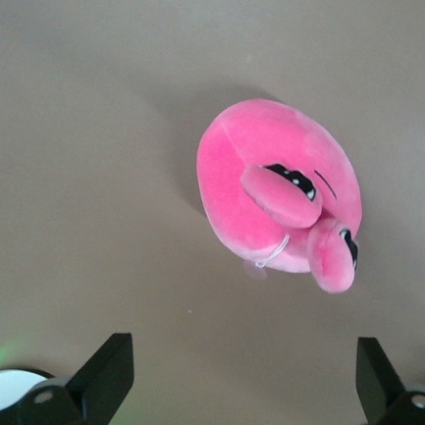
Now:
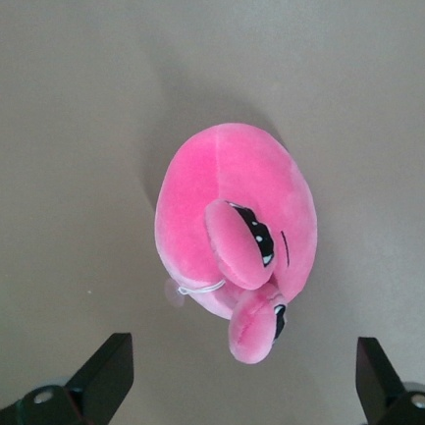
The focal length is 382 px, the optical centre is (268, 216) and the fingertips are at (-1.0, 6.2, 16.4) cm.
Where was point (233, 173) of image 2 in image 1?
[249, 144]
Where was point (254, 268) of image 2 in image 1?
[303, 205]
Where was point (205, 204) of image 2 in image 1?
[239, 178]
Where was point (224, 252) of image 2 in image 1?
[271, 203]
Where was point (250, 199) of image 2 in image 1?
[274, 157]
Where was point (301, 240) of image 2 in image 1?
[337, 172]
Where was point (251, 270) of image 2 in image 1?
[300, 207]
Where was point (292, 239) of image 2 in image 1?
[327, 173]
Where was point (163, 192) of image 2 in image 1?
[203, 193]
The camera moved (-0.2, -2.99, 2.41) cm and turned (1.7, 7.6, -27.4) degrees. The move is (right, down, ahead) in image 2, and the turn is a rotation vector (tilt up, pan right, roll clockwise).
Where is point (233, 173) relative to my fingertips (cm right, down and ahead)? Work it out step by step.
Match in image 1: (249, 144)
Lens distortion: small
With the camera's turn undone = (249, 144) rotated by (-1.7, -7.6, 27.4) degrees = (233, 142)
Parallax in y = 142 − 173 = -31 px
Pixels from centre = 142 − 216 = -74 px
Depth = (focal length × move down − pixels from centre × move ahead) / parallax = (382 × (-2.99) − (-74) × 2.41) / (-31) = (-1142.18 − (-178.34)) / (-31) = -963.84 / (-31) = 31.1 cm
Right of the camera = (x − centre x) × depth / focal length = (233 − 268) × 31.1 / 382 = -2.8 cm
Down from the camera = (y − centre y) × depth / focal length = (173 − 216) × 31.1 / 382 = -3.5 cm
Offset = (right, down, depth) − fingertips = (-2.8, -3.5, 31.1) − (-1.0, 6.2, 16.4) = (-1.8, -9.7, 14.7) cm
Is that point where the fingertips would close? no
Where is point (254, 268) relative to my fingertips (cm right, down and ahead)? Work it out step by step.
Match in image 1: (303, 205)
Lens distortion: small
With the camera's turn undone = (303, 205) rotated by (-1.7, -7.6, 27.4) degrees = (253, 221)
Parallax in y = 221 − 268 = -47 px
Pixels from centre = 221 − 216 = 5 px
Depth = (focal length × move down − pixels from centre × move ahead) / parallax = (382 × (-2.99) − 5 × 2.41) / (-47) = (-1142.18 − 12.05) / (-47) = -1154.23 / (-47) = 24.6 cm
Right of the camera = (x − centre x) × depth / focal length = (254 − 268) × 24.6 / 382 = -0.9 cm
Down from the camera = (y − centre y) × depth / focal length = (268 − 216) × 24.6 / 382 = 3.3 cm
Offset = (right, down, depth) − fingertips = (-0.9, 3.3, 24.6) − (-1.0, 6.2, 16.4) = (0.1, -2.9, 8.2) cm
Is that point where the fingertips would close? no
